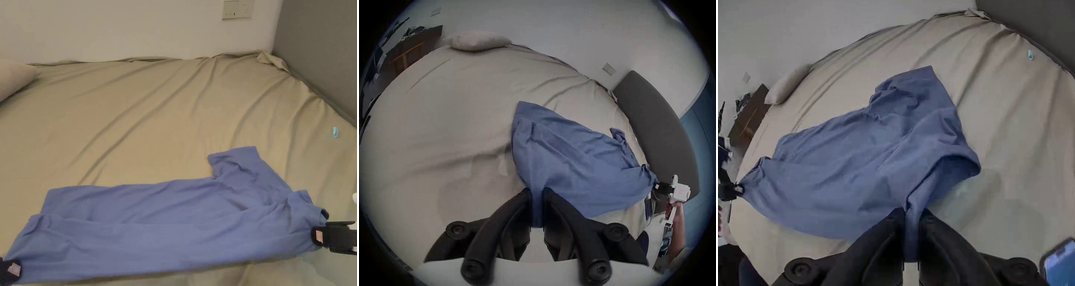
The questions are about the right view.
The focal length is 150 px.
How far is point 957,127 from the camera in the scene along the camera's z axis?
24.4 cm

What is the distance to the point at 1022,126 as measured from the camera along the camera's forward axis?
0.679 feet

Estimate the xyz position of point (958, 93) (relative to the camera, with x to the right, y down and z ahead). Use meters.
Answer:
(0.136, -0.112, 0.301)

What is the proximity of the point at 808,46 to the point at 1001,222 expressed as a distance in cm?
161.2

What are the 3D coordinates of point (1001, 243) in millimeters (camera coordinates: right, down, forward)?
(143, 140, 140)

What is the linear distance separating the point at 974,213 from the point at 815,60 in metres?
1.568

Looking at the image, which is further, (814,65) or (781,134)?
(814,65)

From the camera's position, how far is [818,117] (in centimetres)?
47.8

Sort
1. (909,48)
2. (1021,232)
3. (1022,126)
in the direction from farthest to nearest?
1. (909,48)
2. (1022,126)
3. (1021,232)

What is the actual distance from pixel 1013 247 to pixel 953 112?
25.3 centimetres

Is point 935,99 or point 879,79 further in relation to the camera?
point 879,79

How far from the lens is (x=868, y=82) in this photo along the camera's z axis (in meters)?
0.474

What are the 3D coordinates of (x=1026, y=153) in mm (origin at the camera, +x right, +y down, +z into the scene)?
(216, 16, 183)

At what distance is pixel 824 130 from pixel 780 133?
41.2 cm

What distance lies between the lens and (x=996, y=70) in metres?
0.302

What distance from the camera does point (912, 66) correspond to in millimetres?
431

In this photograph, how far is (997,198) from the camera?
0.173 metres

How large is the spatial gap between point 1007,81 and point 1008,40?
0.316 m

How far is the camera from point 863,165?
0.265 m

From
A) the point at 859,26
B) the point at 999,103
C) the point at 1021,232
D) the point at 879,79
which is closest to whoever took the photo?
the point at 1021,232

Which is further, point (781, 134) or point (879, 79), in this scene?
point (781, 134)

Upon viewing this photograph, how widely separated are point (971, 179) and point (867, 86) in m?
0.406

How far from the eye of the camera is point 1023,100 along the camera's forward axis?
0.753 ft
